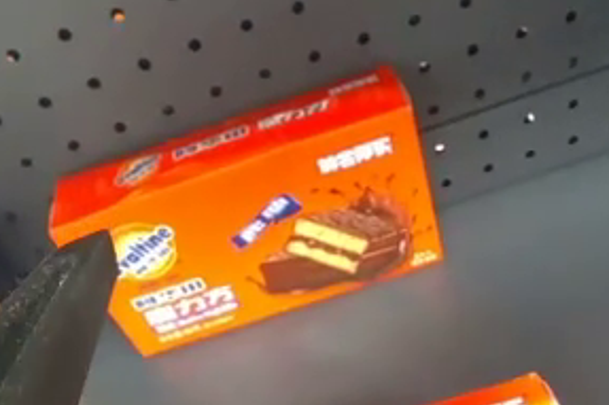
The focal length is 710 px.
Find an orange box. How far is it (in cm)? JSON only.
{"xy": [266, 213], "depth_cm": 33.6}
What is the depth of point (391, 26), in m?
0.33
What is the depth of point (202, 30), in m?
0.31
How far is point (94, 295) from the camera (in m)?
0.12
